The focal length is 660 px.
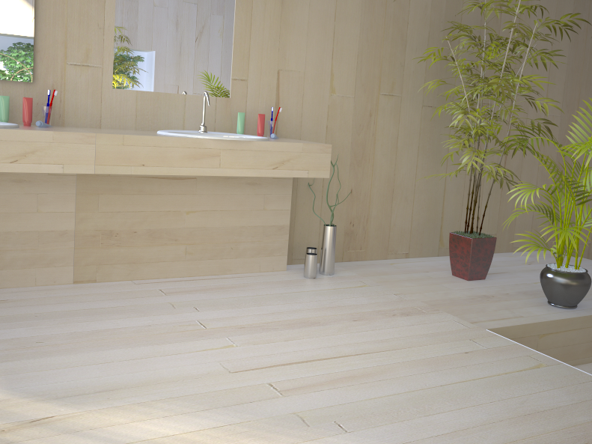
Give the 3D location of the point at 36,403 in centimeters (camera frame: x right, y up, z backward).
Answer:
(-78, -55, -203)

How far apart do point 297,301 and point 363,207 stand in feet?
3.82

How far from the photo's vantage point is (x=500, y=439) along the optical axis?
2.00 m

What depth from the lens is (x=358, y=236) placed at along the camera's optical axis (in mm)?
4289

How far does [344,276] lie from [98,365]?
1828mm

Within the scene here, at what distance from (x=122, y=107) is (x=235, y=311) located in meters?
1.24

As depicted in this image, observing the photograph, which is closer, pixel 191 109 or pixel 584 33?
pixel 191 109

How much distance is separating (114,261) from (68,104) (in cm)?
82

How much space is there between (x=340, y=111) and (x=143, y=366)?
2.23 metres

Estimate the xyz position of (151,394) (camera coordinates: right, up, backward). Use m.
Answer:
(-0.46, -0.55, -2.15)

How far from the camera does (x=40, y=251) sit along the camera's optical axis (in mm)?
3230

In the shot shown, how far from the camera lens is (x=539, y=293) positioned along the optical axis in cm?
379

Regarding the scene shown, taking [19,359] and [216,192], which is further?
[216,192]

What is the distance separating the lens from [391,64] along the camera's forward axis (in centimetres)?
418

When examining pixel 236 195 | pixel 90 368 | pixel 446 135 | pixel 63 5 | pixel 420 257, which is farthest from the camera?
pixel 420 257

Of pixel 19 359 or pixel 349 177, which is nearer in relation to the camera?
pixel 19 359

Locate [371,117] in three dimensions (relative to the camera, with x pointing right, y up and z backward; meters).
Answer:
(0.48, 0.66, -4.18)

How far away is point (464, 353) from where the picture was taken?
2.72m

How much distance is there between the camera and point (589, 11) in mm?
4977

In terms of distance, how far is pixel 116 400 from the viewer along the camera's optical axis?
208 cm

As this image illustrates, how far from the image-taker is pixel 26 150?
275 cm

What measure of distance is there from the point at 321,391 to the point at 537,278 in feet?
7.98

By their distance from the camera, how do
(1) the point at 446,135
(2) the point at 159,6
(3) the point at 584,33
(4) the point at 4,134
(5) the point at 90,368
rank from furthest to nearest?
1. (3) the point at 584,33
2. (1) the point at 446,135
3. (2) the point at 159,6
4. (4) the point at 4,134
5. (5) the point at 90,368
